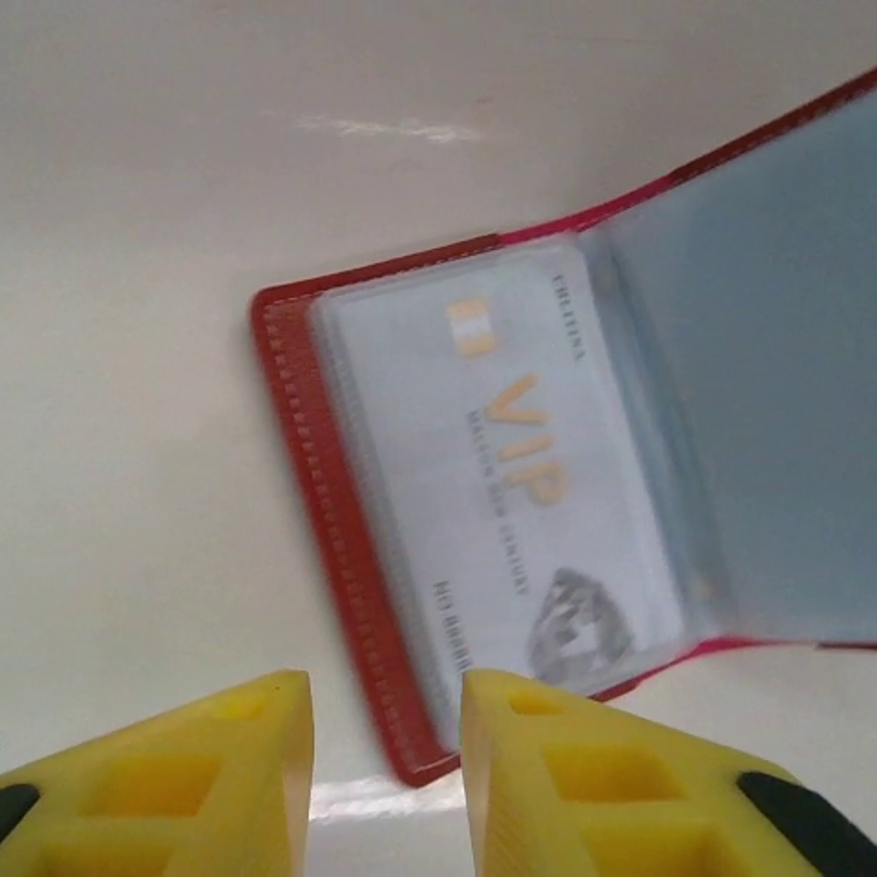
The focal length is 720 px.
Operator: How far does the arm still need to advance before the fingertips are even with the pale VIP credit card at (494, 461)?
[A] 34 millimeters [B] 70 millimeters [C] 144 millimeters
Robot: B
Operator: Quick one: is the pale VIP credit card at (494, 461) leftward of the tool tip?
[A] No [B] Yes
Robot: A
